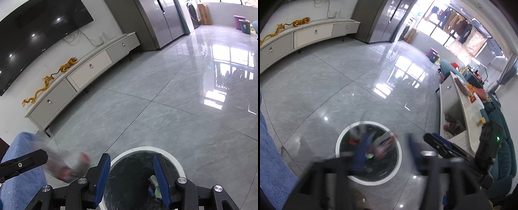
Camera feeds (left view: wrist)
Which one is farther, camera-wise: the white TV cabinet seen at column 85, row 69 or pixel column 175, row 131? Answer: The white TV cabinet seen at column 85, row 69.
What's the z-distance of pixel column 209, row 82 from the camera? Answer: 32.3 in.
How far would I have to move to get from the white TV cabinet seen at column 85, row 69 to pixel column 209, row 82 in a straight line? Answer: 51.4 in.
Can you tell how far pixel column 200, row 75 is from the camera? Answer: 36.5 in.
Camera-to-pixel column 74, row 186 range? Answer: 2.6 in.
Of pixel column 63, row 123 and pixel column 194, row 41, which one is farther from the camera? Answer: Pixel column 194, row 41.
What distance is pixel column 177, row 169 from the camera at? Answer: 10.3 in.
What's the length of the vector from pixel column 200, row 75 to pixel column 175, row 131? Answer: 23.8 in.
